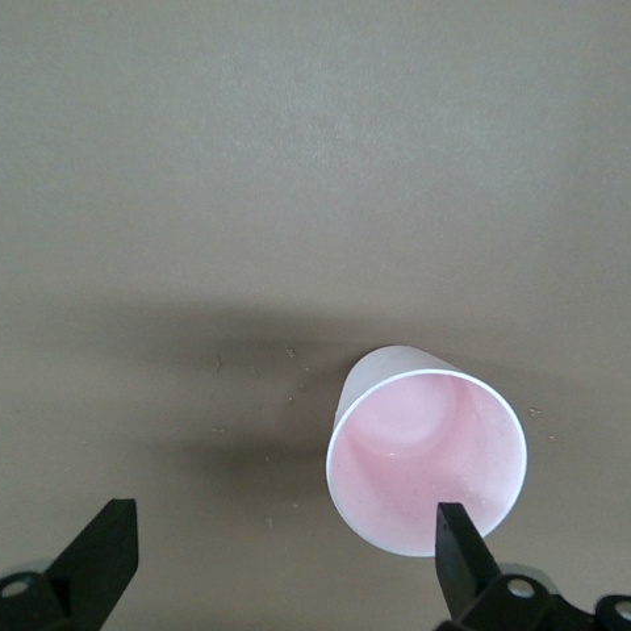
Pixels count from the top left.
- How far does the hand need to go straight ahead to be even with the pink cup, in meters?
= 0.108
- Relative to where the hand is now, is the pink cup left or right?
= right
